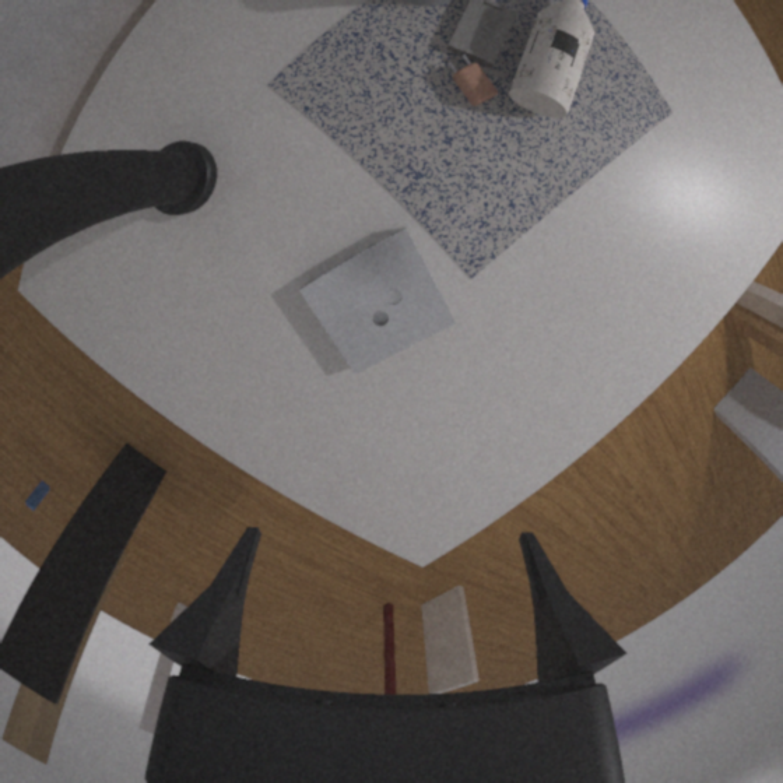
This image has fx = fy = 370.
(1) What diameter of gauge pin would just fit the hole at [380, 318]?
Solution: 19 millimeters
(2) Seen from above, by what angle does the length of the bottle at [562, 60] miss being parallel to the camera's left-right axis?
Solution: 72°
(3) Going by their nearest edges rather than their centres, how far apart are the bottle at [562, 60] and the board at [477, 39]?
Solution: 23 millimeters
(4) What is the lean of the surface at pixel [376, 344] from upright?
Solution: 90°
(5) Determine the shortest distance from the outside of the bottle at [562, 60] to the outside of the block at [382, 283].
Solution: 194 millimeters
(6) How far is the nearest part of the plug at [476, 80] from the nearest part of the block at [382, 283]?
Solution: 161 millimeters
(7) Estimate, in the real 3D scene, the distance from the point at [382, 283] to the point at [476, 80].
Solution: 250 millimeters
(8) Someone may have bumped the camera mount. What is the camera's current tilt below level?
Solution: 60°
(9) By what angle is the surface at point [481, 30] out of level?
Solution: 0°
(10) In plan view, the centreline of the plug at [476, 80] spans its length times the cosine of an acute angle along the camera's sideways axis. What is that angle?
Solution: 55°
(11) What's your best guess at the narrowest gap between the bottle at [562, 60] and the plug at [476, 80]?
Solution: 12 millimeters
